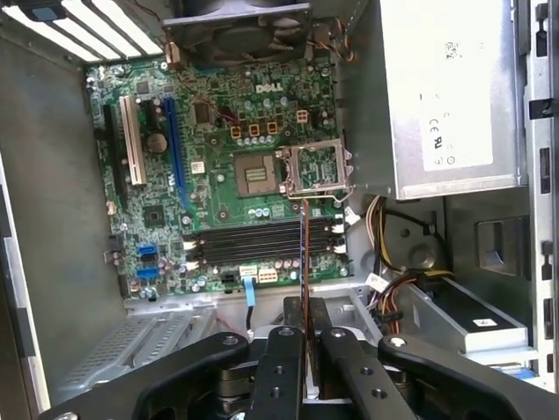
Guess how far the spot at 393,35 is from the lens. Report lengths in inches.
8.1in
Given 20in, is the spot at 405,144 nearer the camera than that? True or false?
True
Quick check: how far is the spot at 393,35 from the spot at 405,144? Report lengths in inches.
2.5in
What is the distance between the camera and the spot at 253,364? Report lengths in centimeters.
10.5cm
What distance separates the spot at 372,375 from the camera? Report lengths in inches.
3.4in
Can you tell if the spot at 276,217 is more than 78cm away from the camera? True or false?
False
